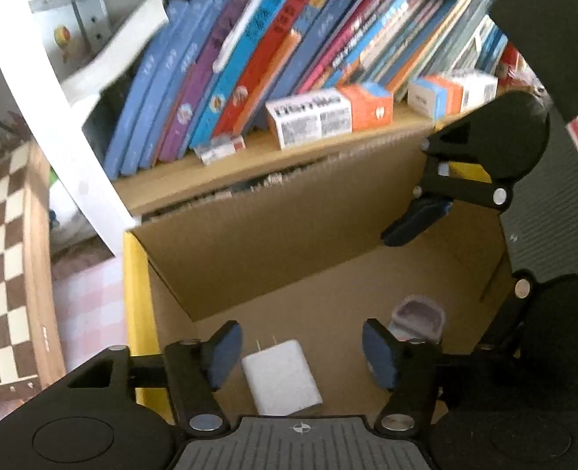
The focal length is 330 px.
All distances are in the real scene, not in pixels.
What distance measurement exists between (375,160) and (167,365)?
0.192 metres

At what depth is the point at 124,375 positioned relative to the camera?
75 mm

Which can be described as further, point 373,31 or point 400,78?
point 400,78

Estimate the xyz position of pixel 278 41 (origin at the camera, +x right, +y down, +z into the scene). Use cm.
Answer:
(-1.5, -22.0, 32.5)

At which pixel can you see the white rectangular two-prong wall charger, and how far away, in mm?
(281, 377), 203 mm

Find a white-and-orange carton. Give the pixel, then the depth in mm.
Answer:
(328, 114), 350 mm

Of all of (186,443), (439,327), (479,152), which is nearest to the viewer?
(186,443)

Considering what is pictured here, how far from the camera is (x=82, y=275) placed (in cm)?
33.5

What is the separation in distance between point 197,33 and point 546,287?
1.218ft

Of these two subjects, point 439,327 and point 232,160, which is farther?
point 232,160

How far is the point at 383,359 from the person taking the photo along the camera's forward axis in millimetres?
101

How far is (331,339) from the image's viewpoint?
248mm

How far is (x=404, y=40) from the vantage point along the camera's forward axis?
363 millimetres

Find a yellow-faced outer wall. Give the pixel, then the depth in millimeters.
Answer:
(134, 296), 158 millimeters

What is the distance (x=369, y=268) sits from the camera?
11.25 inches

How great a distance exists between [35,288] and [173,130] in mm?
237

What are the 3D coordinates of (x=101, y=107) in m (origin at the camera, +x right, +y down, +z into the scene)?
(-0.227, -0.155, 0.327)

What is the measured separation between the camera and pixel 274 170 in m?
0.365

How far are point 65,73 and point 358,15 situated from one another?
0.367m

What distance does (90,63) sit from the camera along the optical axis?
0.239 meters
